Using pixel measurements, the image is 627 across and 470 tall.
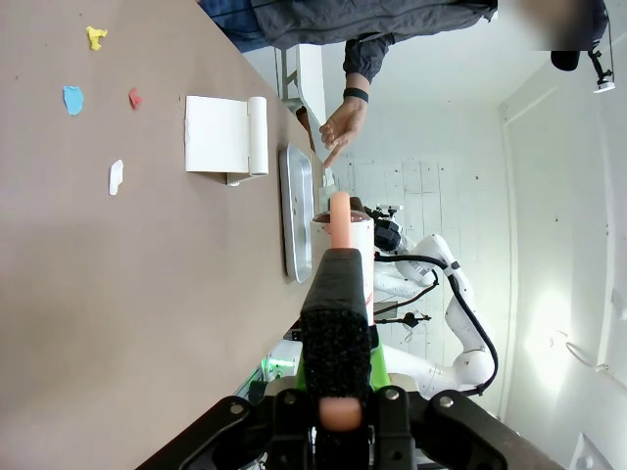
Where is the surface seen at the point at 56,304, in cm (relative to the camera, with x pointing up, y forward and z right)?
(-4.9, 21.9, -19.7)

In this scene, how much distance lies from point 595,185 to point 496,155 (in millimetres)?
1943

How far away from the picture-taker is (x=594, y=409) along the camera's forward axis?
1.813 m

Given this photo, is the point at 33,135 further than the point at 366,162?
No

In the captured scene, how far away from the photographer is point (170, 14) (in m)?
0.368

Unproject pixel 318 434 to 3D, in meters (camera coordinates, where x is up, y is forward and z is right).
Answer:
(-0.060, 0.099, 0.002)

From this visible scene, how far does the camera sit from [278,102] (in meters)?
0.879

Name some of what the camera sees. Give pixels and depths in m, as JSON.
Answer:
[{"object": "lint roller", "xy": [336, 304], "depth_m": 0.097}]

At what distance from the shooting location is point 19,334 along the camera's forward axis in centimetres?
17.8

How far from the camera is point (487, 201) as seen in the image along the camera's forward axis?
3.823 m

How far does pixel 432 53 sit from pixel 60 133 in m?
3.224

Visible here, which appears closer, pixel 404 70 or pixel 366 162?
pixel 404 70

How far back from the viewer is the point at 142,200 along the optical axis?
338 mm

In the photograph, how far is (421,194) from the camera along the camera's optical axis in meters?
4.068

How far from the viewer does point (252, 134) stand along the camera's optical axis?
1.514 feet

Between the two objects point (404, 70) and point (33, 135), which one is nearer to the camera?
point (33, 135)

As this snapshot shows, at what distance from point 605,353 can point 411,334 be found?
2578 mm

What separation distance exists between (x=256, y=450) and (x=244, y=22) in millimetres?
771
